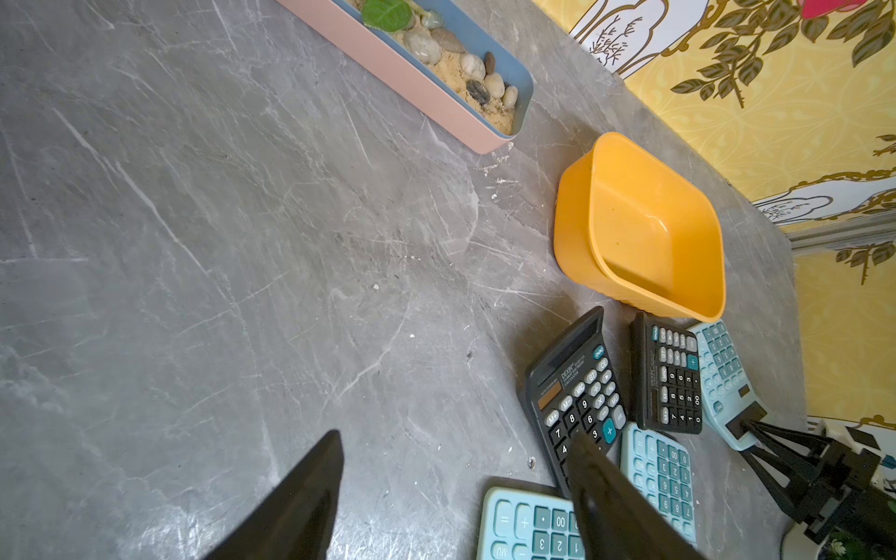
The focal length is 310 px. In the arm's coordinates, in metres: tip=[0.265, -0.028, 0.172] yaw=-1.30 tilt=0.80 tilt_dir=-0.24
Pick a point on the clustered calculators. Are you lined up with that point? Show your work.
Clustered calculators: at (577, 388)
Going straight down, the gripper lands at: (352, 384)
Gap right in the picture: about 0.211 m
Gap up in the picture: about -0.012 m
Picture right, in the arm's axes = (cos(yaw), sin(yaw)) = (cos(-1.30), sin(-1.30)) = (0.267, -0.964)
Picture up, in the arm's axes = (-sin(yaw), cos(yaw)) = (0.964, 0.267)
Move = gap right * picture right + gap up * picture up = 0.211 * (0.267, -0.964) + (-0.012) * (0.964, 0.267) = (0.045, -0.207) m
Goal = tip + move = (0.265, -0.028) + (0.045, -0.207) = (0.310, -0.235) m
Length of the move = sqrt(0.045^2 + (-0.207)^2) = 0.212 m
Lined up (within 0.02 m)? 0.212 >= 0.02, so no
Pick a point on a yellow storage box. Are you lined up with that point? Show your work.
Yellow storage box: at (581, 232)
Going straight down, the gripper lands at: (352, 384)
Gap right in the picture: about 0.208 m
Gap up in the picture: about 0.131 m
Picture right, in the arm's axes = (cos(yaw), sin(yaw)) = (cos(-1.30), sin(-1.30)) = (0.267, -0.964)
Picture up, in the arm's axes = (-sin(yaw), cos(yaw)) = (0.964, 0.267)
Move = gap right * picture right + gap up * picture up = 0.208 * (0.267, -0.964) + 0.131 * (0.964, 0.267) = (0.182, -0.166) m
Goal = tip + move = (0.265, -0.028) + (0.182, -0.166) = (0.447, -0.194) m
Length of the move = sqrt(0.182^2 + (-0.166)^2) = 0.246 m
Lined up (within 0.02 m)? 0.246 >= 0.02, so no
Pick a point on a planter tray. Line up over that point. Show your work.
Planter tray: at (436, 96)
Going straight down, the gripper lands at: (352, 384)
Gap right in the picture: about 0.053 m
Gap up in the picture: about 0.233 m
Picture right, in the arm's axes = (cos(yaw), sin(yaw)) = (cos(-1.30), sin(-1.30)) = (0.267, -0.964)
Picture up, in the arm's axes = (-sin(yaw), cos(yaw)) = (0.964, 0.267)
Move = gap right * picture right + gap up * picture up = 0.053 * (0.267, -0.964) + 0.233 * (0.964, 0.267) = (0.239, 0.011) m
Goal = tip + move = (0.265, -0.028) + (0.239, 0.011) = (0.504, -0.017) m
Length of the move = sqrt(0.239^2 + 0.011^2) = 0.239 m
Lined up before the move (within 0.02 m)? 0.239 >= 0.02, so no
